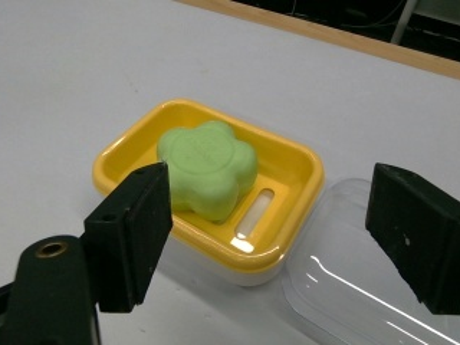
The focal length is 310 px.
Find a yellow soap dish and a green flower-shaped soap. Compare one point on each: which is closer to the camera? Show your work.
Yellow soap dish: at (273, 197), depth ≈ 20.9 cm
Green flower-shaped soap: at (212, 161), depth ≈ 18.0 cm
Compare the depths: 18.0 < 20.9
Answer: green flower-shaped soap
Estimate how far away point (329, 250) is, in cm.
19.3
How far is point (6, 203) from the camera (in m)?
0.215
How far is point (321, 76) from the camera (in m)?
0.312
